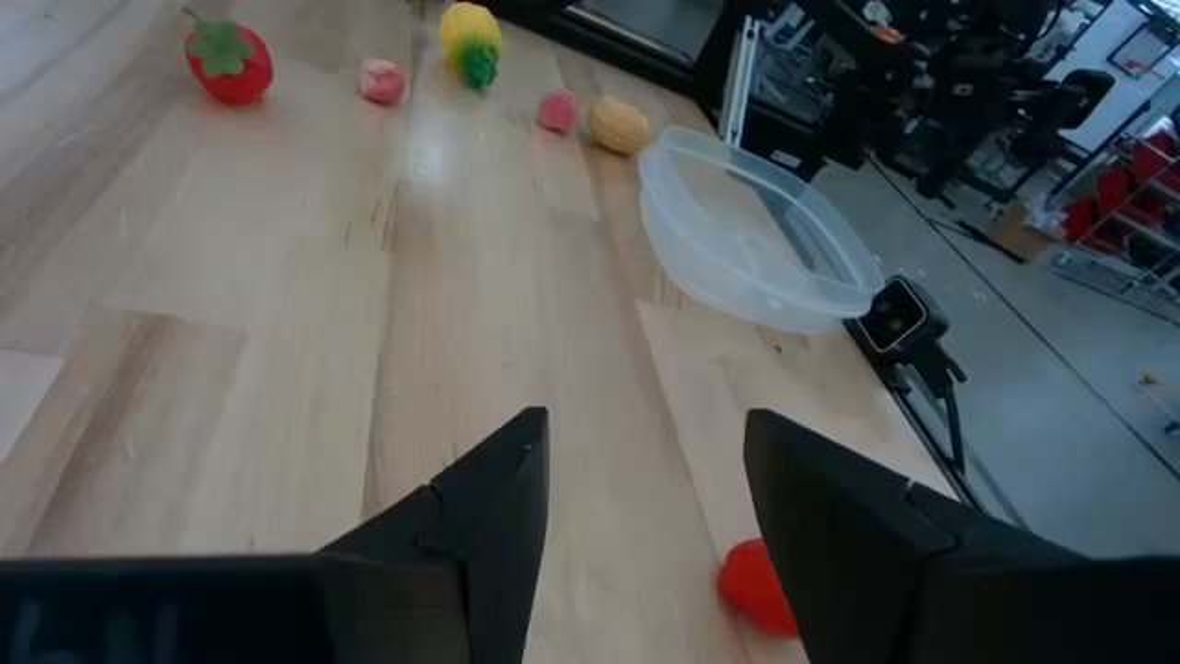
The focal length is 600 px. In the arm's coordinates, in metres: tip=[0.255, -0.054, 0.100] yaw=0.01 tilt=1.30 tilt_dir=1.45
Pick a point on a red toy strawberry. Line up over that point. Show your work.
Red toy strawberry: pixel (227, 54)
Going straight down, the gripper lands: below the picture
Gap right in the picture: about -0.185 m
Gap up in the picture: about 0.250 m
Picture right, in the arm's axes = (cos(yaw), sin(yaw)) = (cos(0.01), sin(0.01)) = (1.000, 0.010)
Picture up, in the arm's axes = (-sin(yaw), cos(yaw)) = (-0.010, 1.000)
Move = gap right * picture right + gap up * picture up = -0.185 * (1.000, 0.010) + 0.250 * (-0.010, 1.000) = (-0.188, 0.248) m
Target = tip + move = (0.255, -0.054) + (-0.188, 0.248) = (0.067, 0.194) m
Distance to move = sqrt((-0.188)^2 + 0.248^2) = 0.311 m
Lined up already (within 0.02 m)? 0.311 >= 0.02, so no
